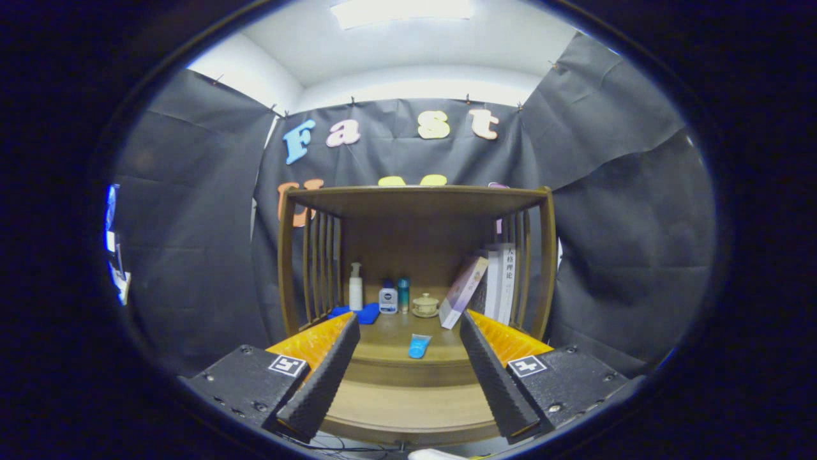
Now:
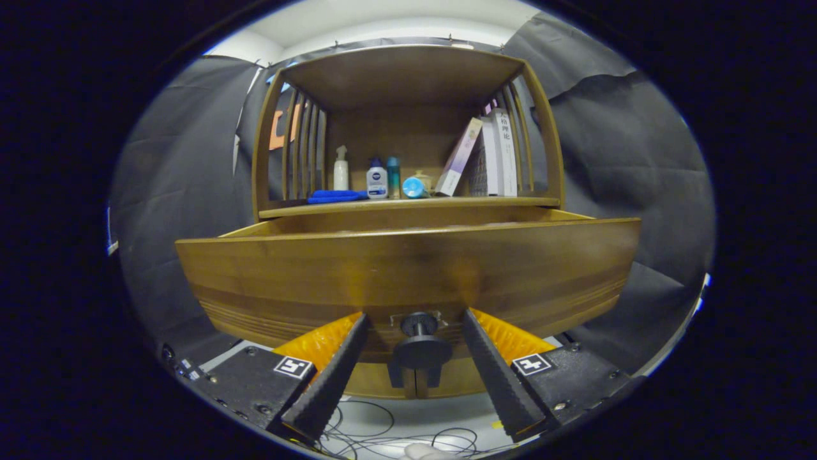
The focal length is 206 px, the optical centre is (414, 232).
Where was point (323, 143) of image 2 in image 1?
[339, 251]
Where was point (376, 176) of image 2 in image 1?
[388, 296]
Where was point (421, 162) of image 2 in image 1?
[429, 283]
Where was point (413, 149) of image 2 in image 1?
[422, 268]
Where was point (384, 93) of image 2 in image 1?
[396, 212]
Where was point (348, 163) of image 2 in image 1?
[363, 279]
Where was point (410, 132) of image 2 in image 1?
[420, 250]
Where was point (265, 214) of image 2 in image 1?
hidden
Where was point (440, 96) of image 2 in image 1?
[452, 214]
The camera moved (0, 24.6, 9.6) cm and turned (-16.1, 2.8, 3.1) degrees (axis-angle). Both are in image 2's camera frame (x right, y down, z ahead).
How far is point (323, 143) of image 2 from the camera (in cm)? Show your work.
In image 1: (339, 251)
Lens distortion: too large to triangulate
Estimated depth ~ 55.2 cm
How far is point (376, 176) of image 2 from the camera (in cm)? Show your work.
In image 1: (388, 296)
Lens distortion: too large to triangulate
Estimated depth ~ 57.6 cm
